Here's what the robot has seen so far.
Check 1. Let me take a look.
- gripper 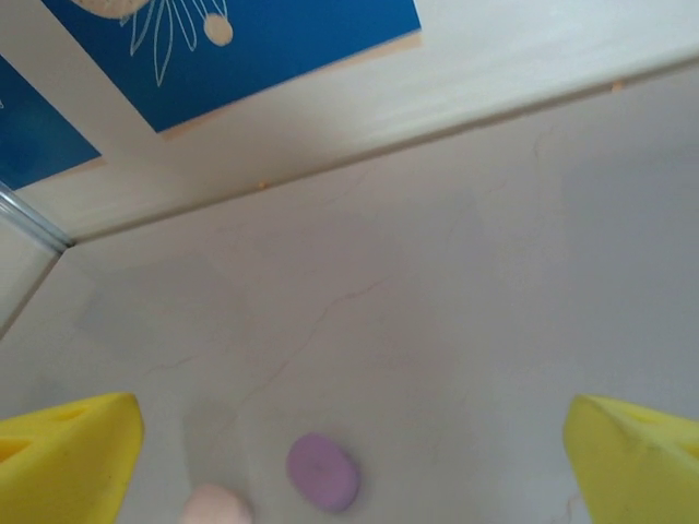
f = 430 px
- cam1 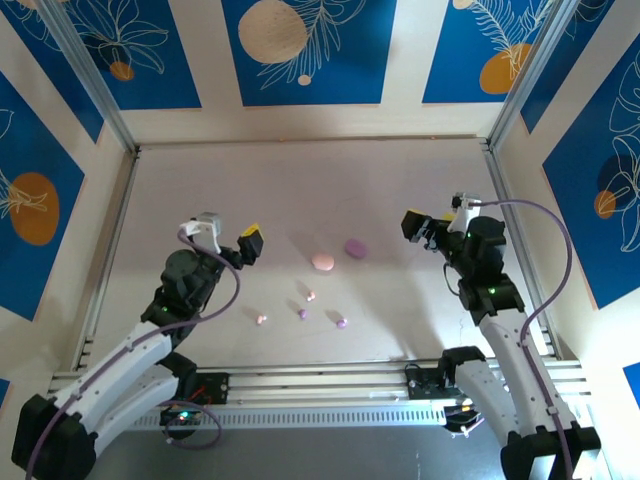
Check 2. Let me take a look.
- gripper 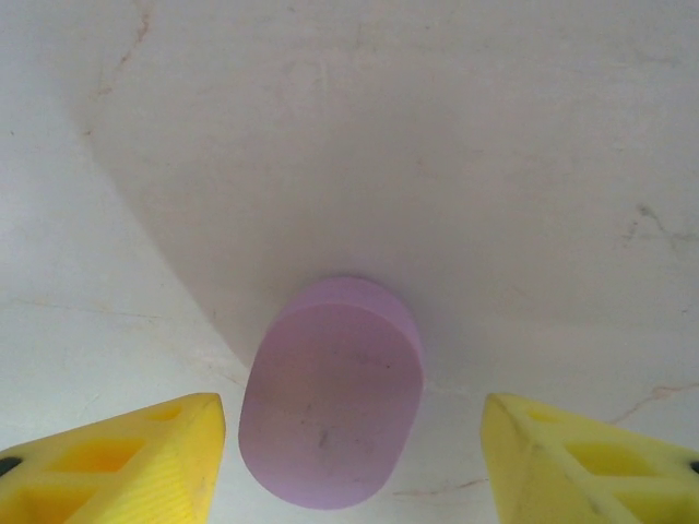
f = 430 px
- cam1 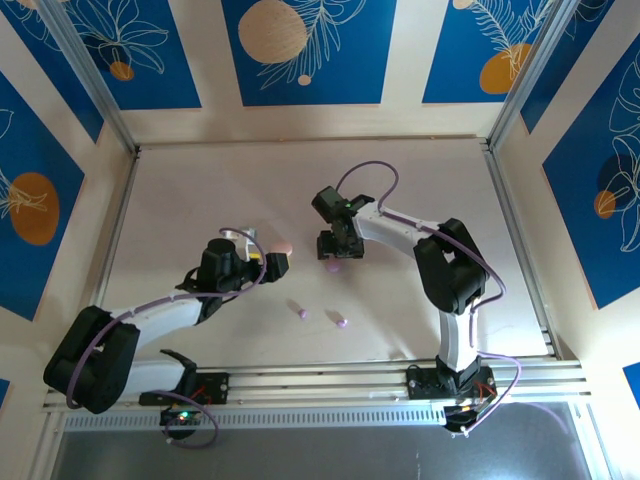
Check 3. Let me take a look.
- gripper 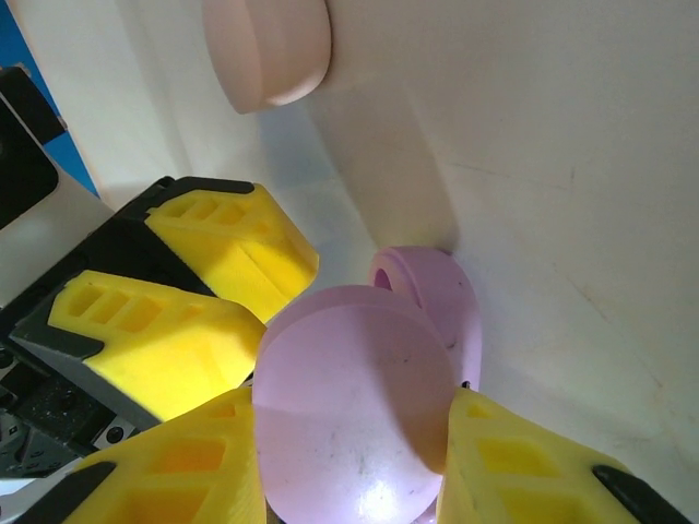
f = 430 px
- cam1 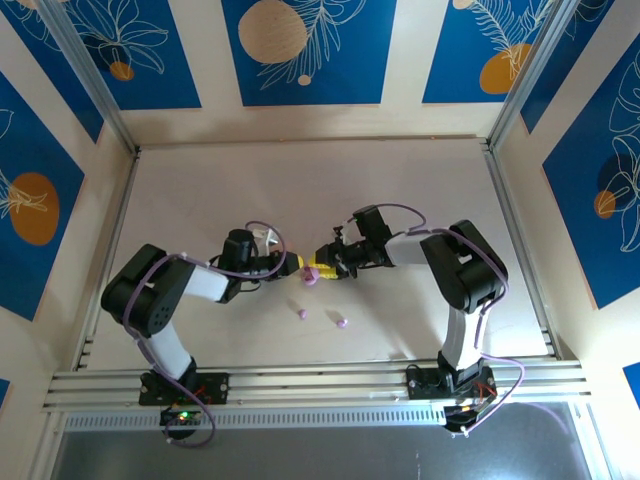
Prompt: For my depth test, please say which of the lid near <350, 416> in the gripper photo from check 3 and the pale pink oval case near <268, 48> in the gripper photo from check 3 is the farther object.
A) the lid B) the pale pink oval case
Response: B

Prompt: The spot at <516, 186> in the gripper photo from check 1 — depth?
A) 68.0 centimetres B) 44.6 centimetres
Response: B

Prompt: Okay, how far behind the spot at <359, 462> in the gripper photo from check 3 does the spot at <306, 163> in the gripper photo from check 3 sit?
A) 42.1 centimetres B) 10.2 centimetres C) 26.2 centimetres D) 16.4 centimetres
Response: B

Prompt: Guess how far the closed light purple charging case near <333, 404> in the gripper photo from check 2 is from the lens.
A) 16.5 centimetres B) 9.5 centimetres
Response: B

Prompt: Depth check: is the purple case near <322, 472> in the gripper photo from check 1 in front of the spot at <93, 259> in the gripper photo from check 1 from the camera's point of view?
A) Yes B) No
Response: A

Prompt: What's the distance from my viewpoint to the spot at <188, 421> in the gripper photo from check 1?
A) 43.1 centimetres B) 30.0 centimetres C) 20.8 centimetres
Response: A

